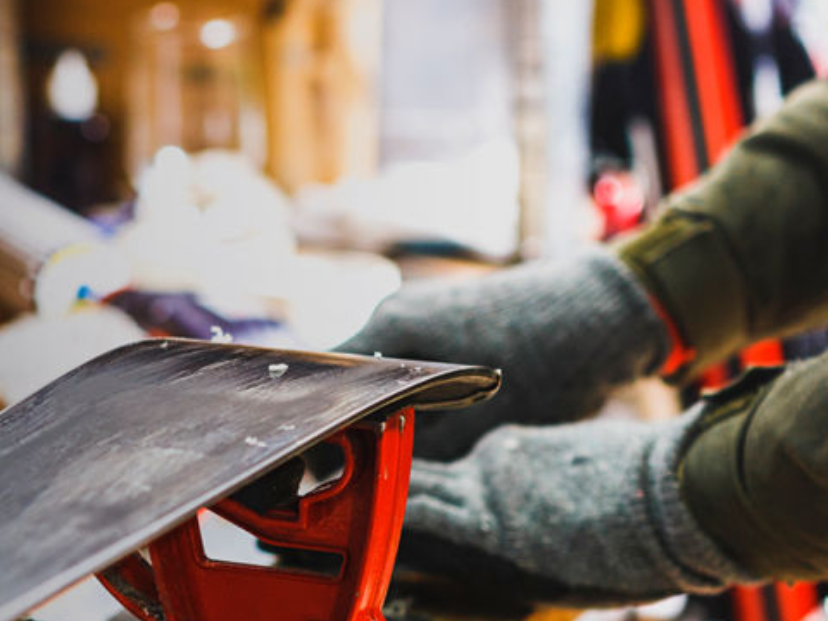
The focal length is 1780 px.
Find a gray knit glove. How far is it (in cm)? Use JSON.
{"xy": [564, 516], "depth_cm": 89.1}
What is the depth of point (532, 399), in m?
1.051
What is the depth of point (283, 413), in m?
0.659
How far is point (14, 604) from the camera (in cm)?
56.8
